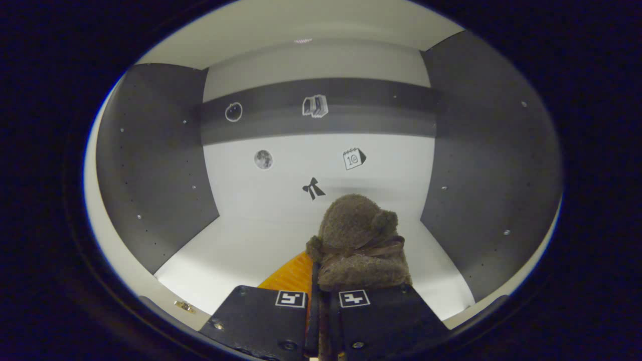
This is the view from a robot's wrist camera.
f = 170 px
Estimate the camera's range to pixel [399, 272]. Approximately 7.8 cm.
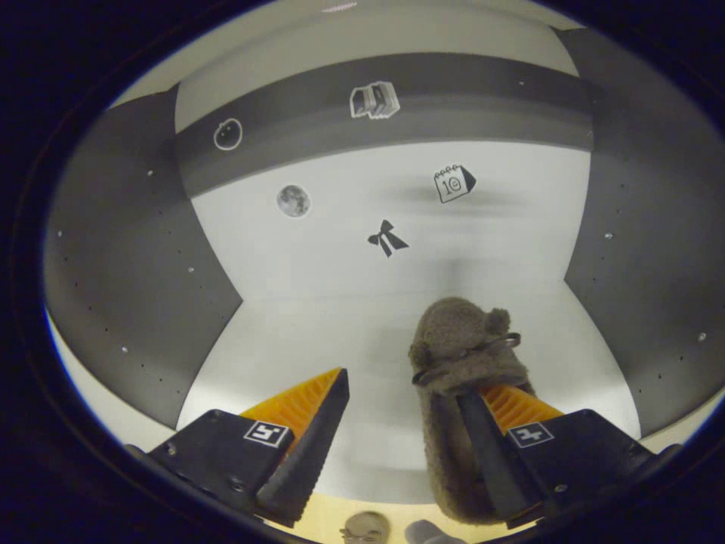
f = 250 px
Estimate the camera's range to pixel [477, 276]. Approximately 27.0 cm.
